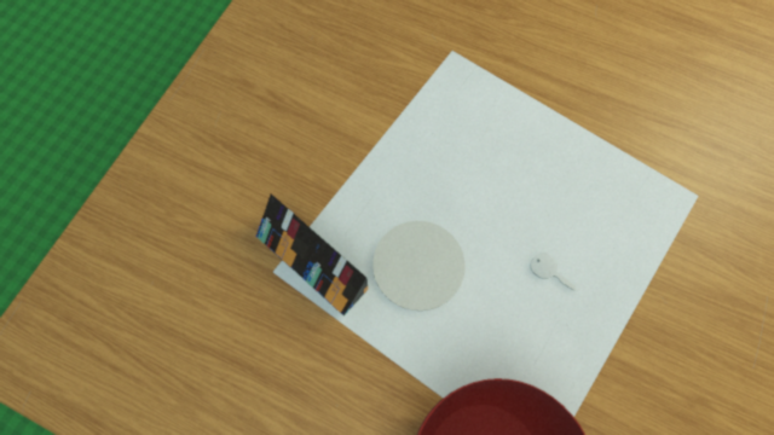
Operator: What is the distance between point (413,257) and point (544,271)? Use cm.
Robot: around 14.4 centimetres
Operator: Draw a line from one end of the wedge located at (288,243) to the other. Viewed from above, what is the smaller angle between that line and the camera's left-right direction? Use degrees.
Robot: around 41 degrees
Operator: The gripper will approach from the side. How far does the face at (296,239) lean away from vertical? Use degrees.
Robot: around 34 degrees
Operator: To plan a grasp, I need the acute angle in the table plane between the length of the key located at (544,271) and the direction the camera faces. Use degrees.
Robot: around 51 degrees
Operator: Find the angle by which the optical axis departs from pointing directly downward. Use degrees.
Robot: around 20 degrees
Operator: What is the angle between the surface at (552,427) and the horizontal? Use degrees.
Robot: around 75 degrees
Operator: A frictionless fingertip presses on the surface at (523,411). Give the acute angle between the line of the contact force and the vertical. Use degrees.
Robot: around 66 degrees
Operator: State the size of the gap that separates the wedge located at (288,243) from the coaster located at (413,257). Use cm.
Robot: around 1.1 centimetres
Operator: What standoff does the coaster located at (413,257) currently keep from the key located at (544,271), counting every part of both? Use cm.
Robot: around 7.2 centimetres
